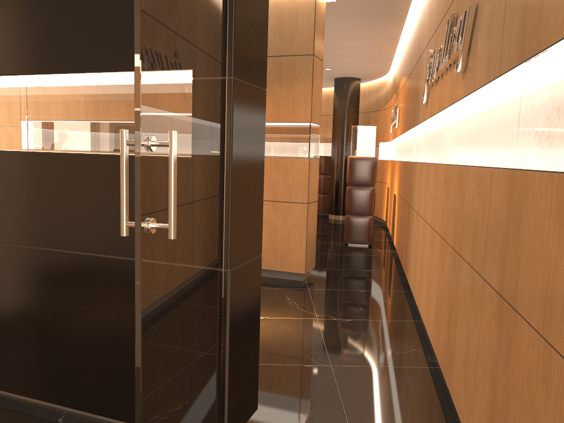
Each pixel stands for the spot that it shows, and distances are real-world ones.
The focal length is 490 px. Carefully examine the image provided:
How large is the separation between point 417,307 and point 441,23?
266cm

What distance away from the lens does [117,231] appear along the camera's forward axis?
246 cm

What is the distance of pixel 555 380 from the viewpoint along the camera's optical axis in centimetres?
141

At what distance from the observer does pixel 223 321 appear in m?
2.31

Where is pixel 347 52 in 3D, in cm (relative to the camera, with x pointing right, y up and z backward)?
(115, 280, -860)

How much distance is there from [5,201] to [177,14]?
68.6 inches

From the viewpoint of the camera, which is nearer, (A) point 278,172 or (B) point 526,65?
(B) point 526,65

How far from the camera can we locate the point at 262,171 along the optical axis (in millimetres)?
2575

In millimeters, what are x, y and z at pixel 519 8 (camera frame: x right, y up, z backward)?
(936, 801, -1929)

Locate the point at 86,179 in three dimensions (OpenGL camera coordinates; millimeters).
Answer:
(-1002, 162, -2499)

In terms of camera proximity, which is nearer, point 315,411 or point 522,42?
point 522,42

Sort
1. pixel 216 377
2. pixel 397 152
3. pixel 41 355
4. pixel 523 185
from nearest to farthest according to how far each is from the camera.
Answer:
pixel 523 185
pixel 216 377
pixel 41 355
pixel 397 152

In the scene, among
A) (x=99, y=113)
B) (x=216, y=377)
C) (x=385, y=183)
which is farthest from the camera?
(x=385, y=183)

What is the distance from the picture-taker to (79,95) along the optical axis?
2470 mm

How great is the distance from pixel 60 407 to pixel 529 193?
105 inches

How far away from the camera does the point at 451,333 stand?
293 cm

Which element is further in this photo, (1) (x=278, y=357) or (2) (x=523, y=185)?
(1) (x=278, y=357)

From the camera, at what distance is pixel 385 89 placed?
11.1 meters

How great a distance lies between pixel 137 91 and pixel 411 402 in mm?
2516

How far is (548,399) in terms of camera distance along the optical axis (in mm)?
1456

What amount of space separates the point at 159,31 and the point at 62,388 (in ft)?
6.99

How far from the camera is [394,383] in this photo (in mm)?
3234

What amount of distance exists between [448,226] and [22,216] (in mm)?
2578
